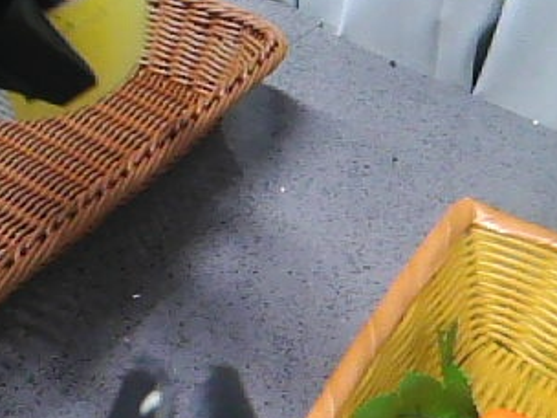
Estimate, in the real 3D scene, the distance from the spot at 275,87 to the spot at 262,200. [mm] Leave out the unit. 124
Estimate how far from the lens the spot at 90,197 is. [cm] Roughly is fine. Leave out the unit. 45
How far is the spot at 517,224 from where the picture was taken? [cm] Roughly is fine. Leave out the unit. 48
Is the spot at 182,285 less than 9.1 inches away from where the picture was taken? No.
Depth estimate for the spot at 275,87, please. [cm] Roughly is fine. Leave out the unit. 65
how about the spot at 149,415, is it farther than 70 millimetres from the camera Yes.
